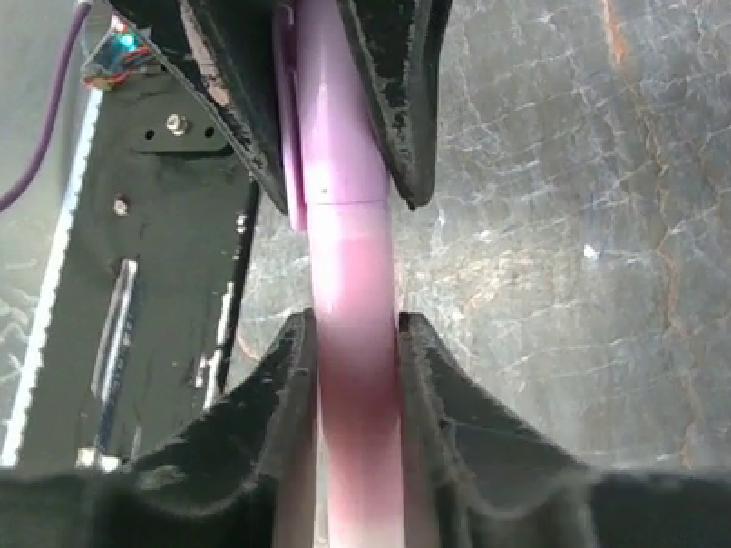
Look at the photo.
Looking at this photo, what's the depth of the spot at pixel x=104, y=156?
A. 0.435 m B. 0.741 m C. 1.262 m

A.

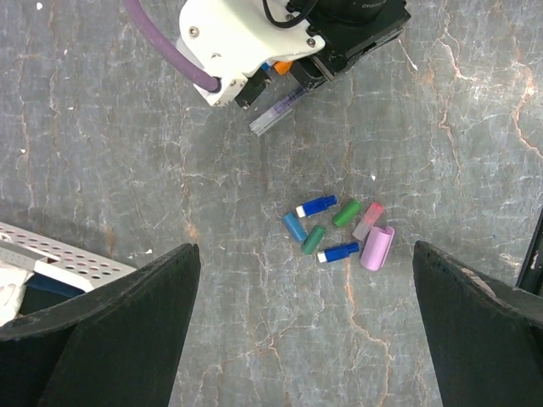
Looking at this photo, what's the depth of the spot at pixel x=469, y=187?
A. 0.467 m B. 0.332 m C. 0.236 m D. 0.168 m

B.

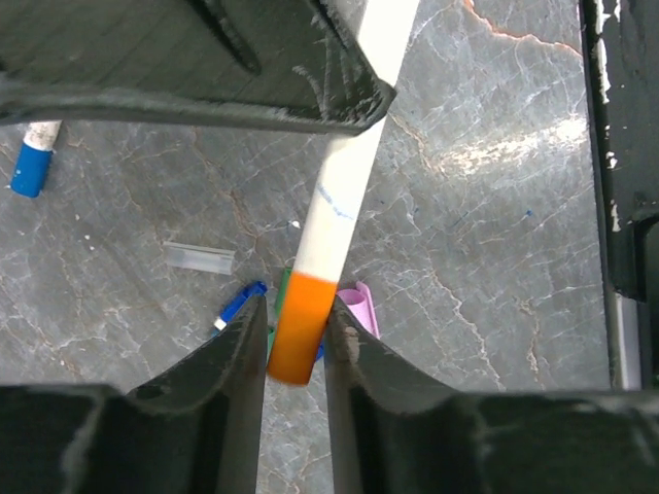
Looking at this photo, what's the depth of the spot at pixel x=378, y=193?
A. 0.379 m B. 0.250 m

B.

